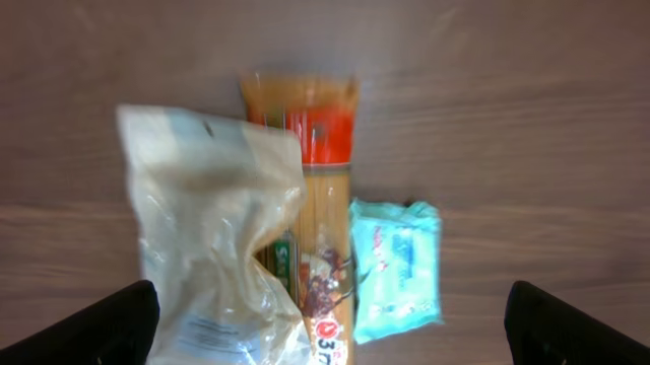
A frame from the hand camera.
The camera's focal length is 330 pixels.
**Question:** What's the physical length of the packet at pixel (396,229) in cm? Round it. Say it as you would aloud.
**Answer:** twelve centimetres

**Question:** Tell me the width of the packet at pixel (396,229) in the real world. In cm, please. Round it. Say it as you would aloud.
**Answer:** seven centimetres

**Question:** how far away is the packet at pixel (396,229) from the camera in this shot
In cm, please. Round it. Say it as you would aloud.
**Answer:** twenty-nine centimetres

